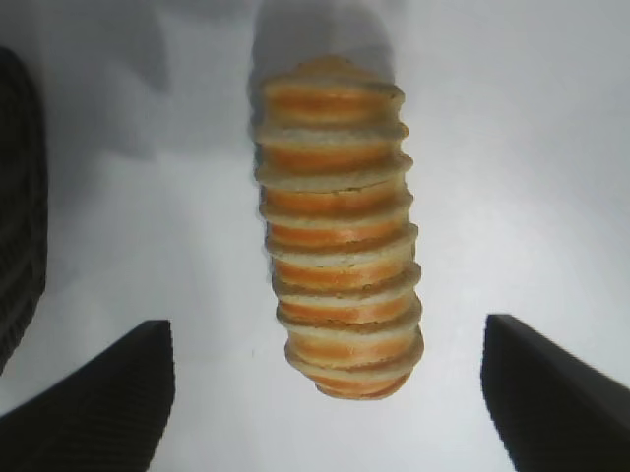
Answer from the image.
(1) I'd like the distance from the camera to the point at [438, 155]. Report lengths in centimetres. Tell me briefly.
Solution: In camera coordinates, the point at [438, 155] has a depth of 21.6 centimetres.
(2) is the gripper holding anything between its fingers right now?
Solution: no, the fingers are apart and not gripping anything.
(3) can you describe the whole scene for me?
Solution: a long, ridged, golden-brown piece that looks like bread lies on a plain pale surface. dark gripper fingers poke in at the two bottom corners, and a dark, curved object is partly visible at the left edge. soft shadows fall across the upper part of the surface.
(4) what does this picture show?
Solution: it shows a ridged, bread-like item on a pale surface, seen from above between two dark gripper fingers.
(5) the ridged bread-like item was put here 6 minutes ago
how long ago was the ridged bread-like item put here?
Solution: 6 minutes ago
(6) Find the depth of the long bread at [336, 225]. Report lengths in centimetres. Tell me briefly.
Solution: Along the camera's viewing axis, the long bread at [336, 225] is 17.3 centimetres out.
